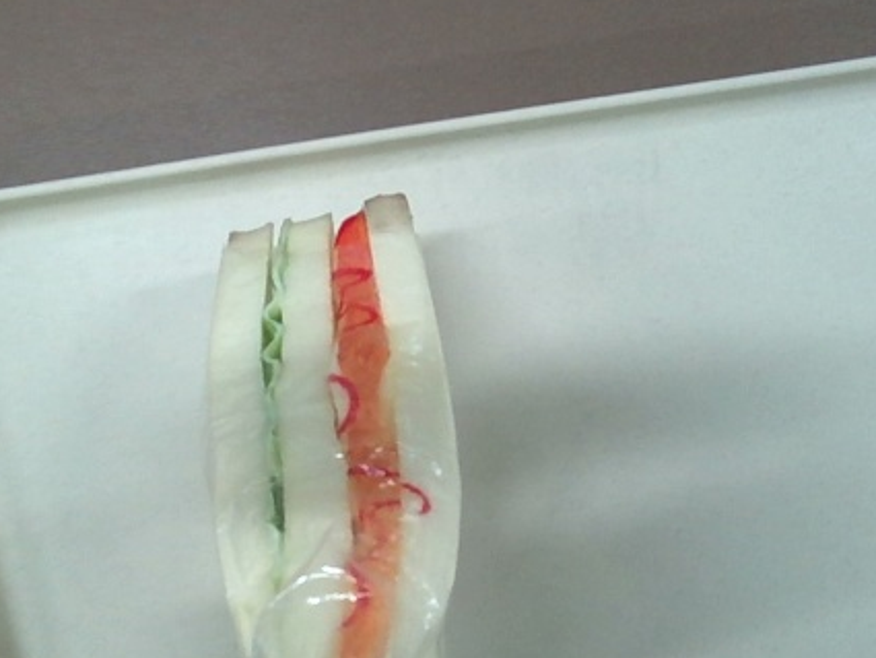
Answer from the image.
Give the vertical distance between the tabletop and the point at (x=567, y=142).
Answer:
approximately 0.000 m
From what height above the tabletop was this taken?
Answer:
approximately 0.254 m
